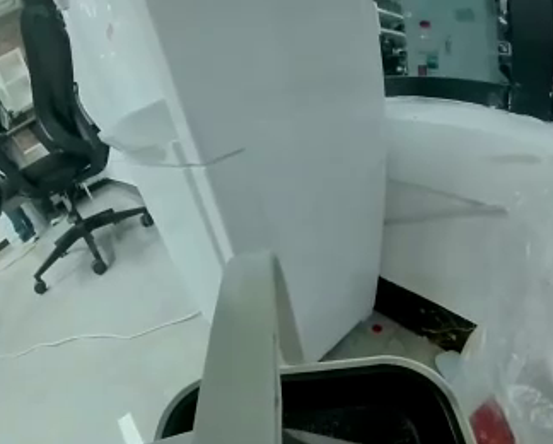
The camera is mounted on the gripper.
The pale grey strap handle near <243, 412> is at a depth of 0.063 meters.
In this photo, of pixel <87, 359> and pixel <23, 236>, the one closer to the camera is pixel <87, 359>.
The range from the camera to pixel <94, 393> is 0.423 meters.
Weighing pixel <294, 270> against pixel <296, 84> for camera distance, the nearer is pixel <296, 84>.
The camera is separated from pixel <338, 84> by 0.276 meters.
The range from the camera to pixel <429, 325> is 0.433 meters.
